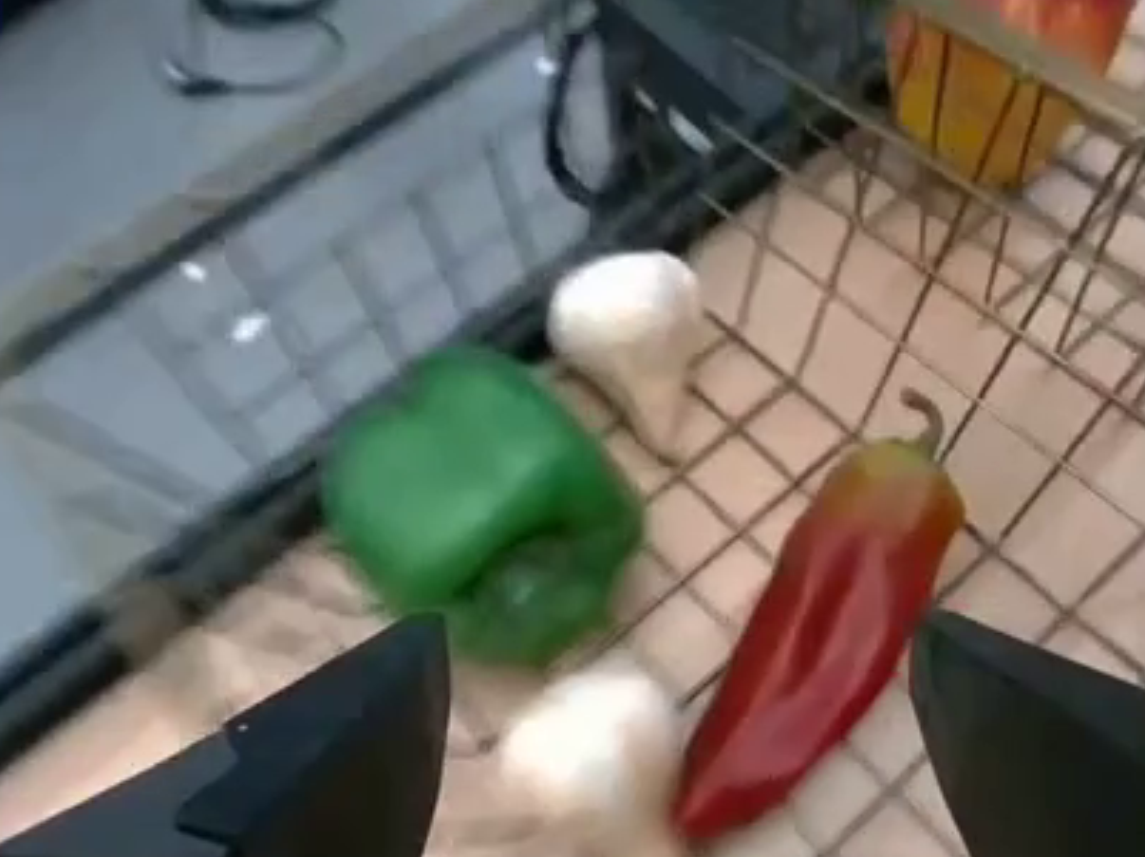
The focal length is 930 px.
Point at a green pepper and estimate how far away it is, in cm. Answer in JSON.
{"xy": [479, 502], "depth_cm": 22.5}
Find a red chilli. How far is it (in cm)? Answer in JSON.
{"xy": [818, 642], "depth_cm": 24.1}
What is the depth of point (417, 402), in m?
0.244
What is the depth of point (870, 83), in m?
0.342
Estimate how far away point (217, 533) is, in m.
0.290
